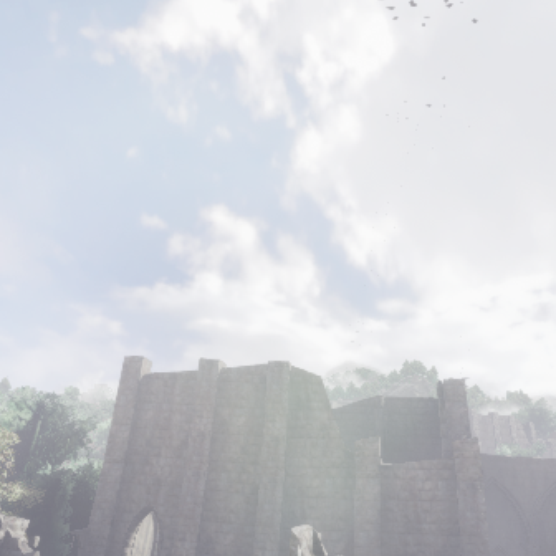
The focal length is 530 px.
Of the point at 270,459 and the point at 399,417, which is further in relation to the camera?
the point at 399,417

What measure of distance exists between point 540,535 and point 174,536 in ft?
73.2

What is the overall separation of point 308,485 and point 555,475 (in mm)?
17521

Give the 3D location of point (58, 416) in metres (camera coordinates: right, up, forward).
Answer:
(-16.07, -10.33, 41.49)

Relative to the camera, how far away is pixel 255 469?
2993cm

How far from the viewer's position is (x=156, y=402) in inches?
1293

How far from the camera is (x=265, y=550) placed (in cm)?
2795

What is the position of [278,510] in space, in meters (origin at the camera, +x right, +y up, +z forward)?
(0.17, -11.91, 28.49)

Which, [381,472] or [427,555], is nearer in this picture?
[427,555]

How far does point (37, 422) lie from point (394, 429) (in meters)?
26.2

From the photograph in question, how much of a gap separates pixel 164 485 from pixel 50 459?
45.1 feet

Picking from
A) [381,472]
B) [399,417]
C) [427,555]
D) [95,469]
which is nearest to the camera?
[427,555]

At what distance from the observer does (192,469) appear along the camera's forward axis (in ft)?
99.7

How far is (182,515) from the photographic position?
2956 centimetres

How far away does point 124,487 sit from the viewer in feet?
103

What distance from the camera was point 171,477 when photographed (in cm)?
3088

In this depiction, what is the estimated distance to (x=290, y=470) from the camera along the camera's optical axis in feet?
96.6

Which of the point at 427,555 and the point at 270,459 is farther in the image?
the point at 270,459

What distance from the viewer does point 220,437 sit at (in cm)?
3104

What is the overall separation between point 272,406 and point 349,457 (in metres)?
4.99

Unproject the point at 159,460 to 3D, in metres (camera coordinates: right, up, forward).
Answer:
(-6.50, -10.33, 31.41)

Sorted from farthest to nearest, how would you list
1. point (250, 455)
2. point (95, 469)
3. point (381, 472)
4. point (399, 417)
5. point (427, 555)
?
point (95, 469) → point (399, 417) → point (250, 455) → point (381, 472) → point (427, 555)

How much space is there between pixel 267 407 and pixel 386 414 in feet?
37.3
